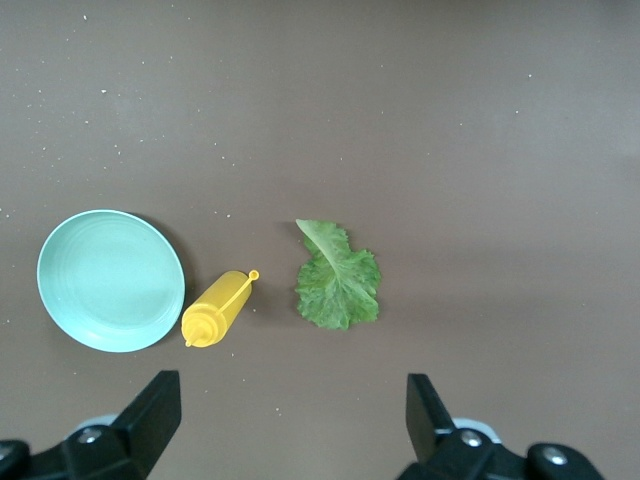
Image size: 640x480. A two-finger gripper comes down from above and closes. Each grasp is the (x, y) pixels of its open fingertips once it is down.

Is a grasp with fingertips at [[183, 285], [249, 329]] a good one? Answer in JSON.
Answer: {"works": true}

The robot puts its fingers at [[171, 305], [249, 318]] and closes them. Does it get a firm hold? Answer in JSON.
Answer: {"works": true}

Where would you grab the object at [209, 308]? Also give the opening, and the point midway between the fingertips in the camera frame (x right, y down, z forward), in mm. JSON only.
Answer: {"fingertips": [[184, 297], [236, 334]], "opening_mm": 68, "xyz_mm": [-121, 80, 417]}

